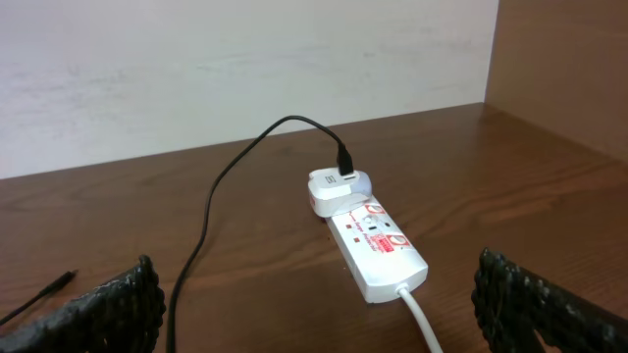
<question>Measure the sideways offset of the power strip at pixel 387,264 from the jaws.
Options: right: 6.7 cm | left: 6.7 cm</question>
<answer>right: 6.7 cm</answer>
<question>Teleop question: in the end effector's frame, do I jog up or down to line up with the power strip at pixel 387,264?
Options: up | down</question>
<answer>down</answer>
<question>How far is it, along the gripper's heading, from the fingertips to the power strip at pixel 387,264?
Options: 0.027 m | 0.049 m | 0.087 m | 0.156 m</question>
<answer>0.156 m</answer>
